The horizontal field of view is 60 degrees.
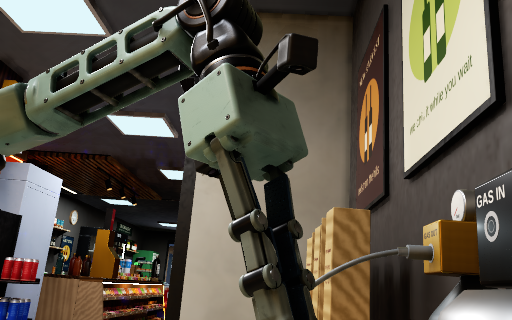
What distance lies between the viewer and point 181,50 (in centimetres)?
43.8

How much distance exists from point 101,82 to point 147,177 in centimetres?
673.0

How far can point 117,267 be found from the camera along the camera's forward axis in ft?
18.349

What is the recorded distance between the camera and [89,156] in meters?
5.868

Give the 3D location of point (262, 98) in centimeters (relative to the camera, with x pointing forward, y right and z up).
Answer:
(36.6, 0.5, 5.0)

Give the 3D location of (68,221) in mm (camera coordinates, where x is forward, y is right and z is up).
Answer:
(9255, -3880, -1273)

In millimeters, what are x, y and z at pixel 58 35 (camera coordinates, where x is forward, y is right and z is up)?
(2999, -1324, 835)

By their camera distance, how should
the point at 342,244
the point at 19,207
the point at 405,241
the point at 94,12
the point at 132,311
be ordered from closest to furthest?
the point at 342,244
the point at 405,241
the point at 94,12
the point at 19,207
the point at 132,311

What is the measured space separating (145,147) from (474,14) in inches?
193.17

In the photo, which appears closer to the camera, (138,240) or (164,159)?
(164,159)

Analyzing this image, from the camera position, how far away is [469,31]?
0.834 m

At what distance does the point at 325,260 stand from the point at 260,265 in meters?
0.902

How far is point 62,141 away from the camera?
5.428 meters

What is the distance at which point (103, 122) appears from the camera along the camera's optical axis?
4.637 meters

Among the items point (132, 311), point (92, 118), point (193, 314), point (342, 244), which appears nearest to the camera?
point (92, 118)

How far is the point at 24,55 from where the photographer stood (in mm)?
3318

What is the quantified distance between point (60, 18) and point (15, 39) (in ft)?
2.022

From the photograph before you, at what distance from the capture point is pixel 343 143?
233.8cm

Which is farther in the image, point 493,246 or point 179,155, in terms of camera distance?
point 179,155

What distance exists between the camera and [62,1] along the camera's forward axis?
99.94 inches

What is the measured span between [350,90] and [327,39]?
332 millimetres

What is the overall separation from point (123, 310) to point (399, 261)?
5306 millimetres

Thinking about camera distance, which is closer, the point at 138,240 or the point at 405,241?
the point at 405,241
